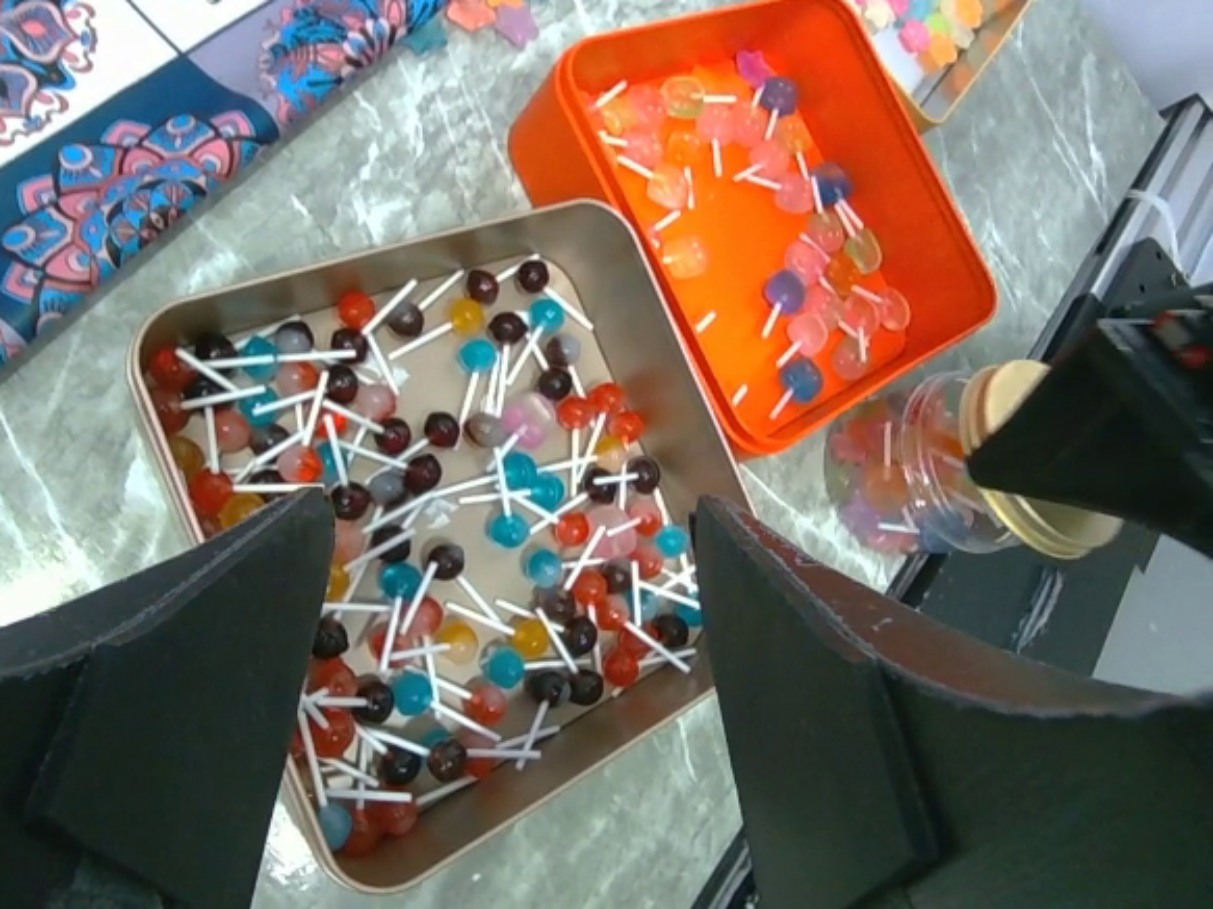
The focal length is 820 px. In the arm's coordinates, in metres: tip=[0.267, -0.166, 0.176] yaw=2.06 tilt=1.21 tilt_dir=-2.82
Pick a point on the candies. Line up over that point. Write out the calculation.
Candies: pixel (446, 562)
Where the gripper would land: (353, 580)
Offset right in the picture ≈ 0.032 m
Offset up in the picture ≈ 0.008 m
Picture right, in the arm's axes = (cos(yaw), sin(yaw)) = (cos(2.06), sin(2.06)) = (-0.470, 0.883)
Picture up, in the arm's axes = (-sin(yaw), cos(yaw)) = (-0.883, -0.470)
Move = offset right · picture right + offset up · picture up = 0.032 · (-0.470, 0.883) + 0.008 · (-0.883, -0.470) = (-0.022, 0.024) m
Goal = tip + move = (0.267, -0.166) + (-0.022, 0.024) = (0.245, -0.142) m
Length of the move = √((-0.022)² + 0.024²) = 0.033 m
Lined up before moving (within 0.02 m)? 0.033 ≥ 0.02, so no
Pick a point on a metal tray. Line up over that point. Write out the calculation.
Metal tray: pixel (662, 371)
Where the gripper would land: (353, 580)
Offset right in the picture ≈ 0.110 m
Offset up in the picture ≈ 0.084 m
Picture right, in the arm's axes = (cos(yaw), sin(yaw)) = (cos(2.06), sin(2.06)) = (-0.470, 0.883)
Picture up, in the arm's axes = (-sin(yaw), cos(yaw)) = (-0.883, -0.470)
Move = offset right · picture right + offset up · picture up = 0.110 · (-0.470, 0.883) + 0.084 · (-0.883, -0.470) = (-0.126, 0.058) m
Goal = tip + move = (0.267, -0.166) + (-0.126, 0.058) = (0.141, -0.108) m
Length of the move = √((-0.126)² + 0.058²) = 0.139 m
Lined up before moving (within 0.02 m)? 0.139 ≥ 0.02, so no
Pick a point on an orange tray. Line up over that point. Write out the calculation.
Orange tray: pixel (548, 142)
Where the gripper would land: (353, 580)
Offset right in the picture ≈ 0.060 m
Offset up in the picture ≈ 0.178 m
Picture right, in the arm's axes = (cos(yaw), sin(yaw)) = (cos(2.06), sin(2.06)) = (-0.470, 0.883)
Picture up, in the arm's axes = (-sin(yaw), cos(yaw)) = (-0.883, -0.470)
Move = offset right · picture right + offset up · picture up = 0.060 · (-0.470, 0.883) + 0.178 · (-0.883, -0.470) = (-0.185, -0.031) m
Goal = tip + move = (0.267, -0.166) + (-0.185, -0.031) = (0.082, -0.197) m
Length of the move = √((-0.185)² + (-0.031)²) = 0.188 m
Lined up before moving (within 0.02 m)? 0.188 ≥ 0.02, so no
